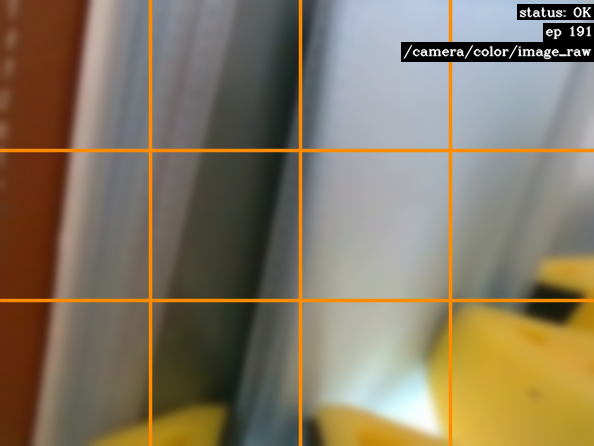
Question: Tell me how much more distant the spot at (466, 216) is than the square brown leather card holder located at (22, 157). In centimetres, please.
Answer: 4.0

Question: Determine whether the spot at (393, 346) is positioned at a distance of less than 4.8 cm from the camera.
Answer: no

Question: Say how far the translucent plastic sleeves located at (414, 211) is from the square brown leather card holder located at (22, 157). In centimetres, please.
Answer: 5.3

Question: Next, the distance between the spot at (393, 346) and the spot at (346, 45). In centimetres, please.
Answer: 5.2

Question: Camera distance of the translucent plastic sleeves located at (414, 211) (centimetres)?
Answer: 9.9

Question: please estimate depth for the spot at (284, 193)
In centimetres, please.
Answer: 8.5

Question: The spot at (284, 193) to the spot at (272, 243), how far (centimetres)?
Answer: 0.7

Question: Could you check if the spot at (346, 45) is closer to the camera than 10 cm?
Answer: yes

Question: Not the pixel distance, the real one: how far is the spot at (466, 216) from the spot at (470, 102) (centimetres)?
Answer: 2.0

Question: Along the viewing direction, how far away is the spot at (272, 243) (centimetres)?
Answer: 8.7

